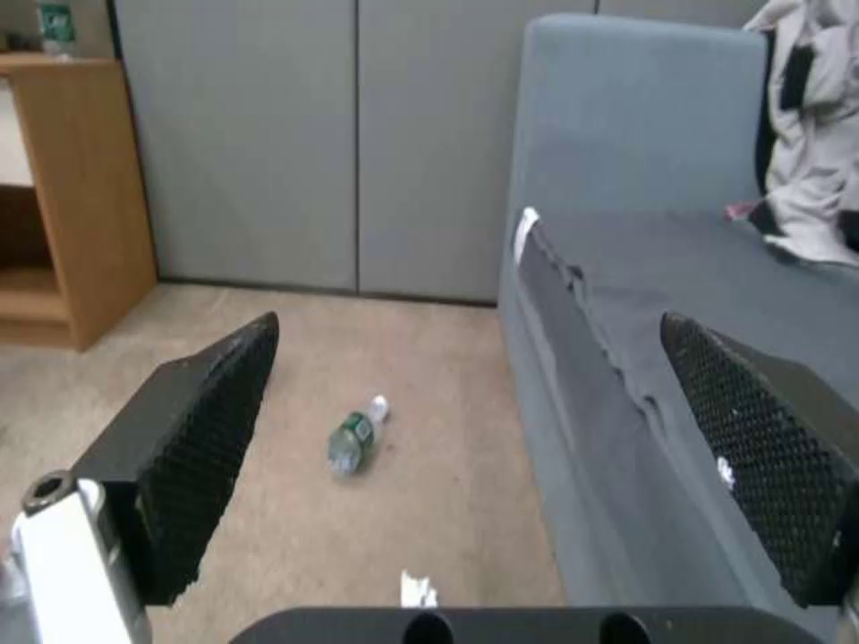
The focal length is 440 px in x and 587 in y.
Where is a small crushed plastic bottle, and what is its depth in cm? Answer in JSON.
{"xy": [353, 439], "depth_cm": 72.6}
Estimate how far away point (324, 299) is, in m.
1.205
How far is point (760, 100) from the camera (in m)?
0.906
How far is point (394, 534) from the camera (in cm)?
64.9
